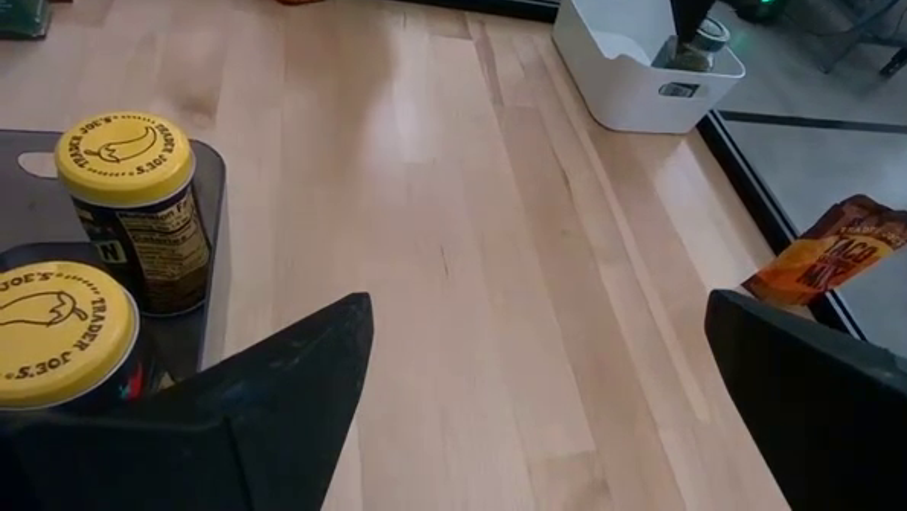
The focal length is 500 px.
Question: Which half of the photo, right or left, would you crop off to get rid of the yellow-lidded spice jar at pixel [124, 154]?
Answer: left

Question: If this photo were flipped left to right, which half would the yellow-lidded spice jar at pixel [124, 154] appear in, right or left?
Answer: right

